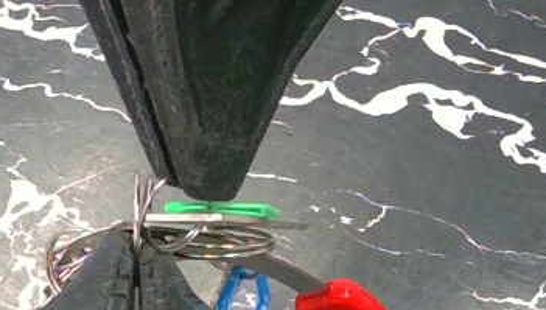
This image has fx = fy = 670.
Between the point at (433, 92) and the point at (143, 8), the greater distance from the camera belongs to the point at (433, 92).
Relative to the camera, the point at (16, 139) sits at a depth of 313 mm.
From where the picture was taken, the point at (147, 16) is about 94 mm away.
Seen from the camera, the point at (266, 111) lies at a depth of 122 mm.
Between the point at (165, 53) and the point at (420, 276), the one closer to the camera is the point at (165, 53).
